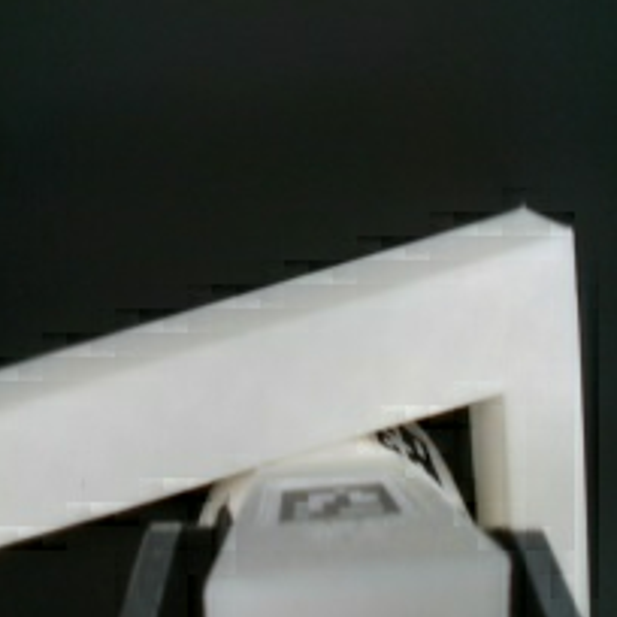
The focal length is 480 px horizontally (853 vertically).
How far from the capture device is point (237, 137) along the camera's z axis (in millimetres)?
142

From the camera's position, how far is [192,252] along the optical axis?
0.146 metres

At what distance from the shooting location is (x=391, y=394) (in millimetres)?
122

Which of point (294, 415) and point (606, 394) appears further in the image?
point (606, 394)

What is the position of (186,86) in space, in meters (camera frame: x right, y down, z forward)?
(-0.036, -0.037, 0.140)

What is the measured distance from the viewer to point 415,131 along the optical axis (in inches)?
5.62

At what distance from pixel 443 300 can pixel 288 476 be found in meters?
0.046

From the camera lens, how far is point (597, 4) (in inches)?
5.47

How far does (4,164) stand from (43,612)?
0.272 feet

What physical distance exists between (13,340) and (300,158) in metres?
0.094

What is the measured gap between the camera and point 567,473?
0.126 m

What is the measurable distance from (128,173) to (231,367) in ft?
0.169

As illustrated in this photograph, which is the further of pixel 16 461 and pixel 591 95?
pixel 591 95

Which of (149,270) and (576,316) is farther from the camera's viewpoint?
(149,270)

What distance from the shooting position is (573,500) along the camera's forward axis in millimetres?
127

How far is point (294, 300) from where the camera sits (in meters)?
0.131

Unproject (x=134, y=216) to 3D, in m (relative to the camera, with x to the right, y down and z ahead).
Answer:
(-0.052, -0.016, 0.145)

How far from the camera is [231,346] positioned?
4.71 inches

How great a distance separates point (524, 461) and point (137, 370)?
0.330 ft

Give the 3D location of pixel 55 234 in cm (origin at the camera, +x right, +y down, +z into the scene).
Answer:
(-7.6, -1.3, 14.5)
